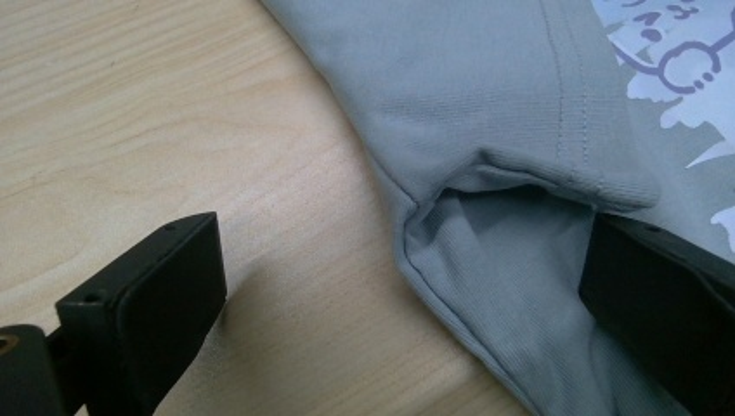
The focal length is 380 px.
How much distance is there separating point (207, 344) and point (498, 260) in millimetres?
76

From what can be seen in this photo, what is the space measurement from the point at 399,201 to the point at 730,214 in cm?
8.1

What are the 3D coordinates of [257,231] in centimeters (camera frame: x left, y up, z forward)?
(3.1, -0.6, 10.6)

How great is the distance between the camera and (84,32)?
138 millimetres

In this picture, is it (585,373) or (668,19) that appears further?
(668,19)

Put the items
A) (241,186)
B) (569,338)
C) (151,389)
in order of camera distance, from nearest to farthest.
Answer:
(151,389), (569,338), (241,186)

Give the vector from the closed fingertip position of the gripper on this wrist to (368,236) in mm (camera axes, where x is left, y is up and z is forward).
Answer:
(9, 0, -9)

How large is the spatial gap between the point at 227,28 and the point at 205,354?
0.111 m

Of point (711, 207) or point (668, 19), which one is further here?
point (668, 19)

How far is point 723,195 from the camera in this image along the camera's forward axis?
0.093 m

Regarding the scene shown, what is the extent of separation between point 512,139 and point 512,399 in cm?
5.8

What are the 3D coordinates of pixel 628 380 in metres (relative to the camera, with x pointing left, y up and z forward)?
(-0.056, -0.037, 0.080)

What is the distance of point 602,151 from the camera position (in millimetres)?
88

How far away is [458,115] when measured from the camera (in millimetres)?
94

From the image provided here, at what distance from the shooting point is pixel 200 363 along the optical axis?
0.307ft

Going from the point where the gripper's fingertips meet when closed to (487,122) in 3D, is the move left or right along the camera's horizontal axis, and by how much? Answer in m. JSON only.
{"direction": "right", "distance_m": 0.020}

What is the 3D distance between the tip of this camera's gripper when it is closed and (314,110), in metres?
0.048

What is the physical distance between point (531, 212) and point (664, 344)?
0.125 feet

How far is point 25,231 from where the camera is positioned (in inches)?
4.28

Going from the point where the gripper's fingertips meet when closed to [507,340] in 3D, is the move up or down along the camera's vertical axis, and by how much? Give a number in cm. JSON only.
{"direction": "down", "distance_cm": 2.1}

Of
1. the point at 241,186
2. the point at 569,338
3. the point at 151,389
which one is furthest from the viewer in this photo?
the point at 241,186

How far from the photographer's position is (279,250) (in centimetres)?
10.4

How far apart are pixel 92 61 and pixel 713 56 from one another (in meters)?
0.198

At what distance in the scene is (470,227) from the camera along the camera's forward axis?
0.304 ft

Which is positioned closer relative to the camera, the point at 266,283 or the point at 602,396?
the point at 602,396

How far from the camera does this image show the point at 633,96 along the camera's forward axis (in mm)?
104

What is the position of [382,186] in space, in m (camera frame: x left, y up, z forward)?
(-0.004, 0.005, 0.091)
